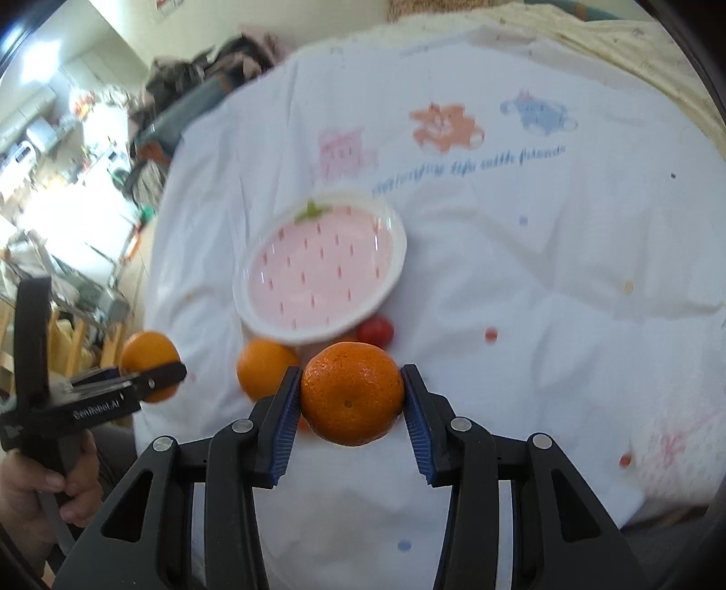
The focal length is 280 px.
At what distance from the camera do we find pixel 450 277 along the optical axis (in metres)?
0.245

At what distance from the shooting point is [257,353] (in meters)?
0.236

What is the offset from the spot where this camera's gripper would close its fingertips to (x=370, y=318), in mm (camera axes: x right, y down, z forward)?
(15, -21, 116)

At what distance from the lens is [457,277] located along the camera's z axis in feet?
0.798

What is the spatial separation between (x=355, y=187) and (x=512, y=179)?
0.672 feet

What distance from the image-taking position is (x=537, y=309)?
0.202 m

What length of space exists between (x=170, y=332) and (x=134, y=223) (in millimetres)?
2661

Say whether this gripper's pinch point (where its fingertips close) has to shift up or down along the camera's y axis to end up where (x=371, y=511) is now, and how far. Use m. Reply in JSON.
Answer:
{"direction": "down", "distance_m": 0.124}

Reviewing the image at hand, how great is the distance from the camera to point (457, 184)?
0.290 m

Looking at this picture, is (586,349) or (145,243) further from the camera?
(145,243)

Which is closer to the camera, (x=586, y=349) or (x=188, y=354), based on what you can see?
(x=586, y=349)

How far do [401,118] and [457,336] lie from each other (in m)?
0.367

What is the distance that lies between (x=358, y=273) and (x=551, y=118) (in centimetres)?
39.0

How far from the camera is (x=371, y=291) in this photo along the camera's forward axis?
0.899ft

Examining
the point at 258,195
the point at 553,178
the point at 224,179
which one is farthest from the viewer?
the point at 224,179

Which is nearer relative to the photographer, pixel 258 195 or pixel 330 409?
pixel 330 409

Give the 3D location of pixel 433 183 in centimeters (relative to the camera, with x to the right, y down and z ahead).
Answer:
(9.7, -14.1, 30.2)

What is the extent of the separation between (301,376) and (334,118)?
51.0 cm

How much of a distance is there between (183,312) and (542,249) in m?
0.442

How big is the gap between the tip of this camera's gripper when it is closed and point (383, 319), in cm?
11.9

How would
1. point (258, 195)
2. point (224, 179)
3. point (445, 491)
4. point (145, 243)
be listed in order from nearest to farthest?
point (445, 491)
point (258, 195)
point (224, 179)
point (145, 243)

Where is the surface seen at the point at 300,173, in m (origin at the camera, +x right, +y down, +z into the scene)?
(-0.082, -0.204, 0.407)

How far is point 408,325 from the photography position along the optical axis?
0.243 metres

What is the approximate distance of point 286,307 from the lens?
0.986 ft

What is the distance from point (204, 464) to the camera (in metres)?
0.061

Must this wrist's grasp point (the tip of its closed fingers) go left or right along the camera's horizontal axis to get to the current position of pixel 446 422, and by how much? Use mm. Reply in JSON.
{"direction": "right", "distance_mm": 28}

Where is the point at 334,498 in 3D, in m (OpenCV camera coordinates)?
(-0.014, 0.159, 0.185)
